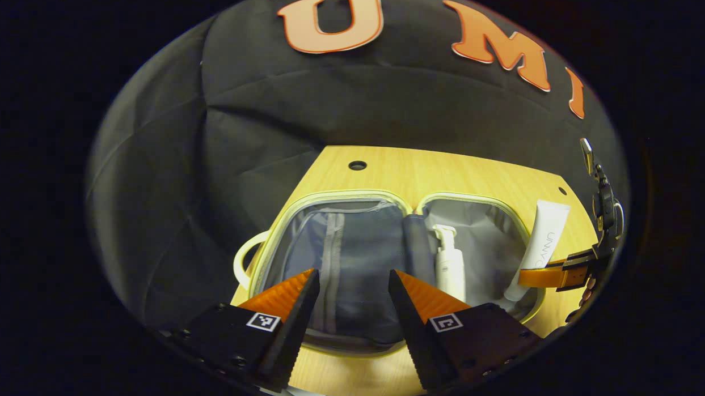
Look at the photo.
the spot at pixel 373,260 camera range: 28.6 centimetres
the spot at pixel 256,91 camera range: 45.1 centimetres
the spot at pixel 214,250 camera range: 56.3 centimetres
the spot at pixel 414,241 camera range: 25.6 centimetres
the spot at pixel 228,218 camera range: 63.9 centimetres
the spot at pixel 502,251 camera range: 25.9 centimetres
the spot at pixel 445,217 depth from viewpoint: 33.5 centimetres
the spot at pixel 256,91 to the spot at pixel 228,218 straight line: 58.0 centimetres
